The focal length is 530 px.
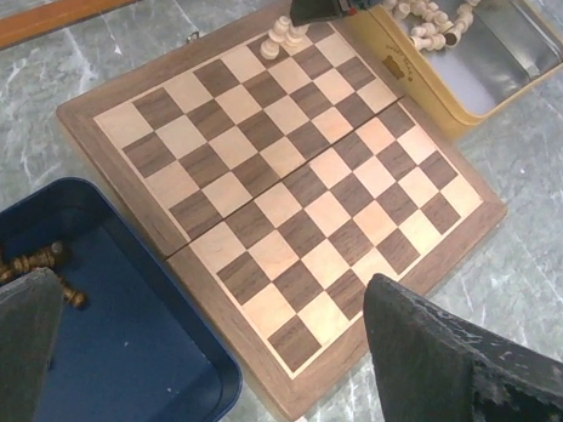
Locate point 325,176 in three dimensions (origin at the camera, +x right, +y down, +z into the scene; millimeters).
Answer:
(36, -29, 444)

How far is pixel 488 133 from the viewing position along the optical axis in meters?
0.570

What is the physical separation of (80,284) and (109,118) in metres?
0.129

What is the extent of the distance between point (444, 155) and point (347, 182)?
0.110m

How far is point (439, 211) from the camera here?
0.474 metres

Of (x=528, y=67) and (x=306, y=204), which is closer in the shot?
(x=306, y=204)

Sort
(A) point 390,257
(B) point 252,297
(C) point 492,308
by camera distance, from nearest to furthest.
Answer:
(B) point 252,297 < (A) point 390,257 < (C) point 492,308

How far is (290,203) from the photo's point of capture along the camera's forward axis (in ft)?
1.385

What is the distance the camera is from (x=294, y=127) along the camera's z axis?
0.451 meters

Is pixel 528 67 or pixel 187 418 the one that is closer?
pixel 187 418

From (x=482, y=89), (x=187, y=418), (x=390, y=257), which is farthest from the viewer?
(x=482, y=89)

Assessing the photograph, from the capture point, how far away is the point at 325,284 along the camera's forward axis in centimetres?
40.7

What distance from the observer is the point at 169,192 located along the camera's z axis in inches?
15.29

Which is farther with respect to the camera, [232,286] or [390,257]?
[390,257]

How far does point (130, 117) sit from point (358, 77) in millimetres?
219

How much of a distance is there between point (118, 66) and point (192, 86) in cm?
7.1

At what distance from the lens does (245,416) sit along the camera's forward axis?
1.222 ft

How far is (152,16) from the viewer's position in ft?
1.558

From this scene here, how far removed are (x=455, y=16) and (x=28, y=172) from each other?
0.494m

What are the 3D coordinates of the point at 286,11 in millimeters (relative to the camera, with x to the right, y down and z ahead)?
(4, -189, 500)

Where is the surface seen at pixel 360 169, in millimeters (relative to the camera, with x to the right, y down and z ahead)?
(67, -36, 460)

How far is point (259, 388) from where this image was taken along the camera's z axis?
1.211 ft

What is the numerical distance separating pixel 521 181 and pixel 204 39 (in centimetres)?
35.0
